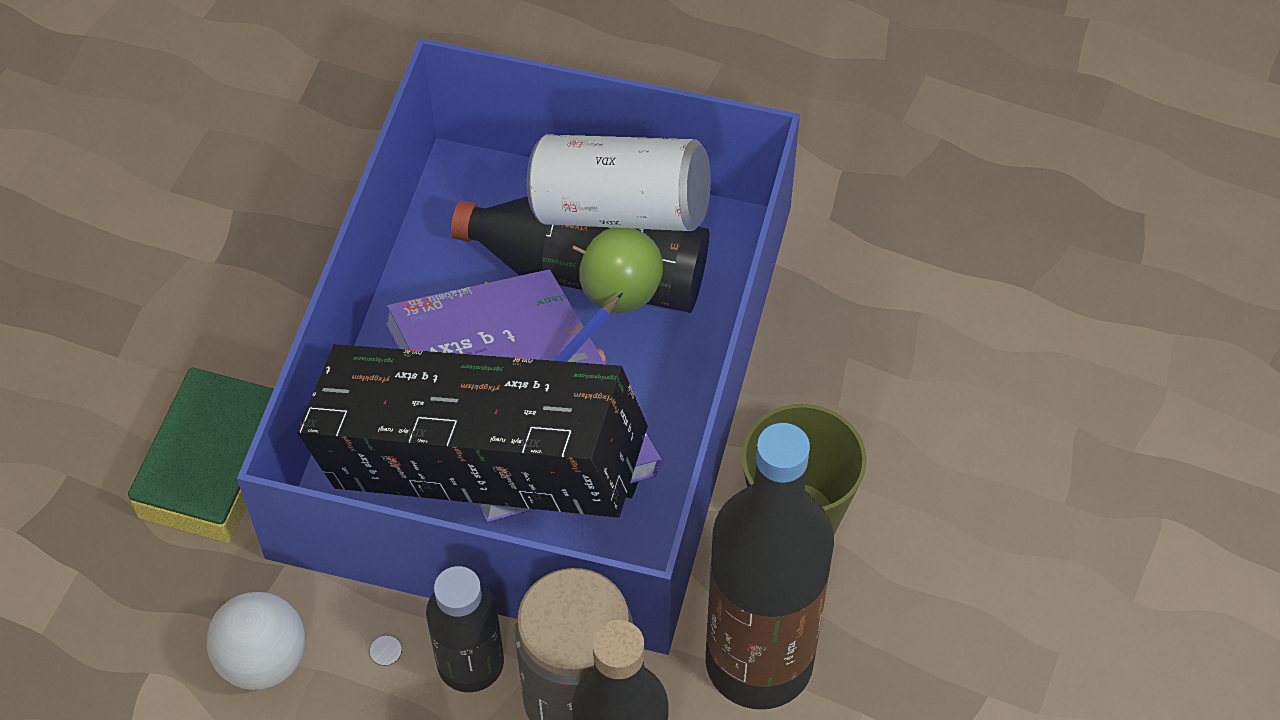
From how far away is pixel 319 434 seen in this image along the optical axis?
1380 millimetres

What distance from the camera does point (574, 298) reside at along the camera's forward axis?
5.263 ft

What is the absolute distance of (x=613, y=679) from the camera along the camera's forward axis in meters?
1.211

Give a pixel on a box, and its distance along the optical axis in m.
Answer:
(476, 428), 1.348 m

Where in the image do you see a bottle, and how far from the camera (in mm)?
(768, 578), 1262 mm

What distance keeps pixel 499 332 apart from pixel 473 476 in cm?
16.5

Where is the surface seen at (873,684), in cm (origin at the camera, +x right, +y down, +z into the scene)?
(16.2, 22.6, 143.6)

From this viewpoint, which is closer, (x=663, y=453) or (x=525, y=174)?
(x=663, y=453)

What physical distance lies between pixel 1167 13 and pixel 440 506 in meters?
0.762

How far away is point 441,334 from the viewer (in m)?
1.493

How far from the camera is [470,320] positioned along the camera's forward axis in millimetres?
1507

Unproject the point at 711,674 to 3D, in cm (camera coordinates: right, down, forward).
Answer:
(4.9, 21.8, 142.9)

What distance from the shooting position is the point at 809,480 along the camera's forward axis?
4.953 ft

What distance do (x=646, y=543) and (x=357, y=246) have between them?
0.308m

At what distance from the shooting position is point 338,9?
1.766 m

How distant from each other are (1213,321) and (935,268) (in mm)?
217

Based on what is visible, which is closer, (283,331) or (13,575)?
(13,575)

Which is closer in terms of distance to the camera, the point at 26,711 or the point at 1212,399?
the point at 26,711

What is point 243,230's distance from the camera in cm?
164.3
